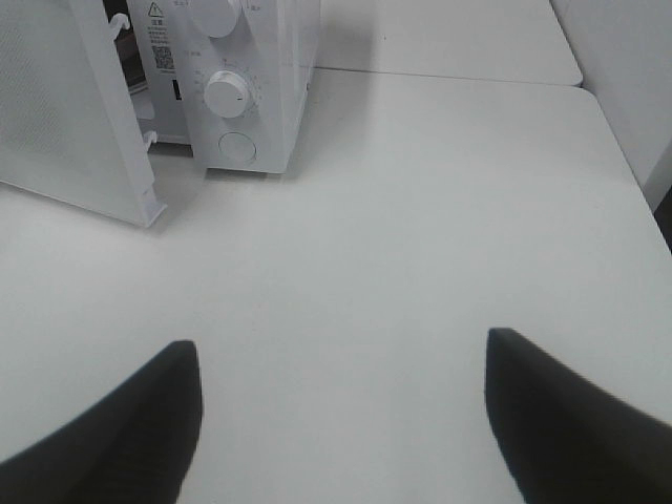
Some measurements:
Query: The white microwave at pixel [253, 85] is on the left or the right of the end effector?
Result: Left.
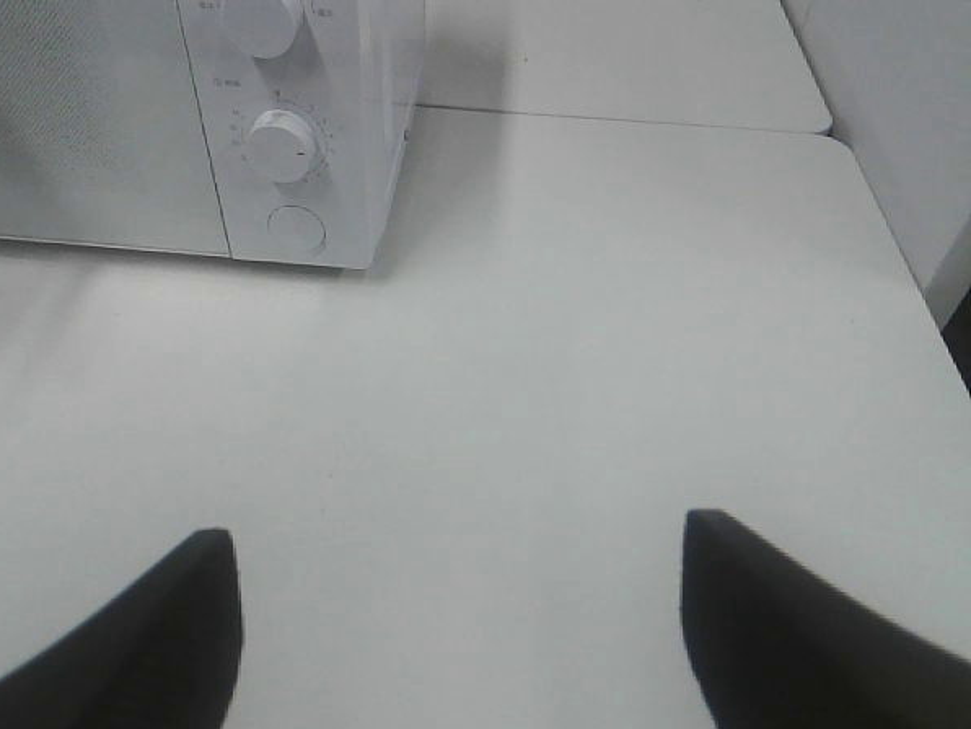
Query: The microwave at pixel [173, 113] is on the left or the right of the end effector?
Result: Left.
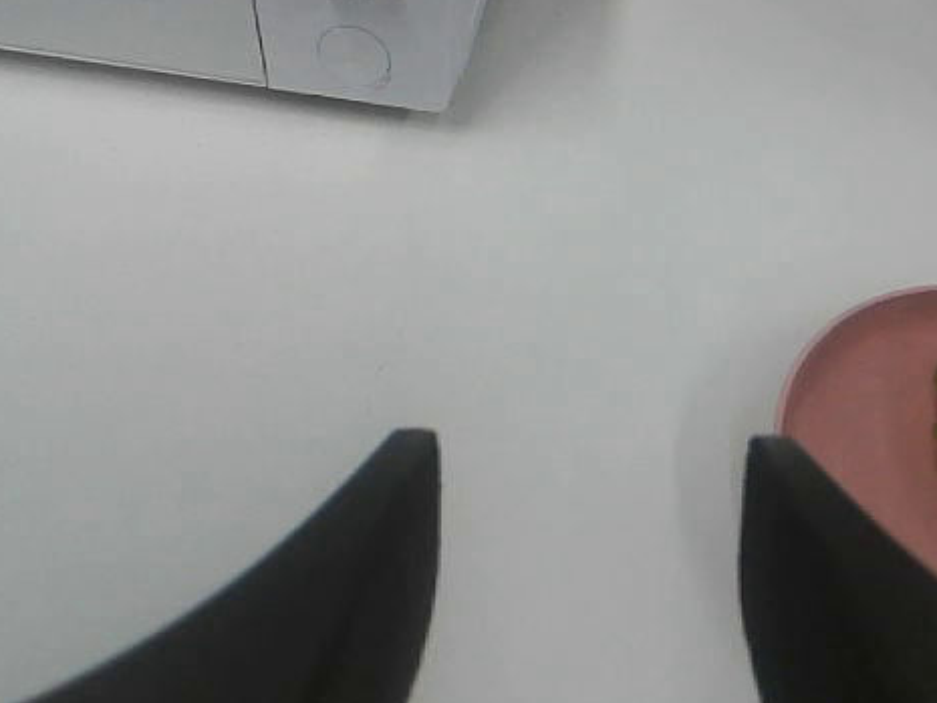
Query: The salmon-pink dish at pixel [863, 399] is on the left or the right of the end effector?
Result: Right.
